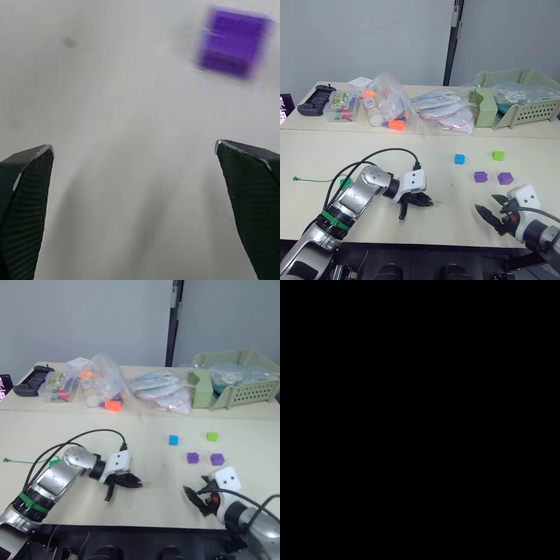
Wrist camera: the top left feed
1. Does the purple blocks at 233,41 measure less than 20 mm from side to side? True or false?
false
